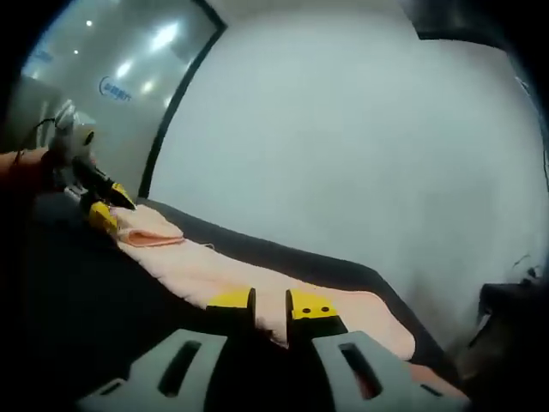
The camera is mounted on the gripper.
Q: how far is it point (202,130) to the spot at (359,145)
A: That's roughly 0.769 meters.
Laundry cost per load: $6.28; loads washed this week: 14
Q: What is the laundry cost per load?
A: The laundry cost per load is $6.28.
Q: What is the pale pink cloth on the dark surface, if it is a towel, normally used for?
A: A towel is normally used for drying things.
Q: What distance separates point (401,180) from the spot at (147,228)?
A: 0.748 meters
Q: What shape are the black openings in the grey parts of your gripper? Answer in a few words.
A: Long, narrow slots
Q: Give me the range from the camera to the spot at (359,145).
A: Around 0.598 meters.
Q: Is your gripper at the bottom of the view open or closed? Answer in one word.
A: Open
